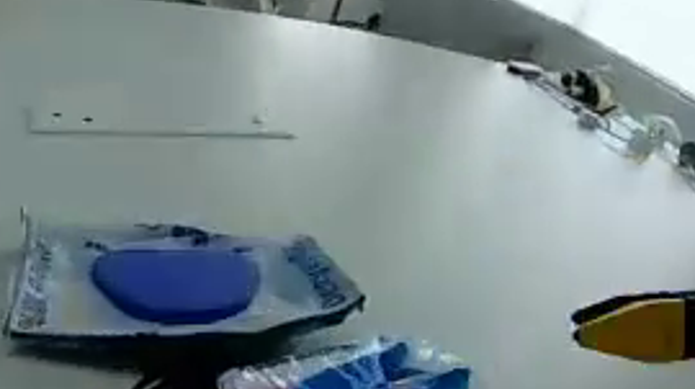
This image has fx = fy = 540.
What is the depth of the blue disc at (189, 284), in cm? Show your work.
True span ≈ 10.6 cm
Endpoints: (96, 287), (261, 282)
Span in the image = sqrt((261 - 96)^2 + (287 - 282)^2) = 165 px
Depth = focal length * true span / span in the image = 540 * 10.6 / 165 = 34.7 cm
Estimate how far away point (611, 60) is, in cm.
224.3
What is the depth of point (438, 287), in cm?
44.2
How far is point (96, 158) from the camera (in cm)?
46.2
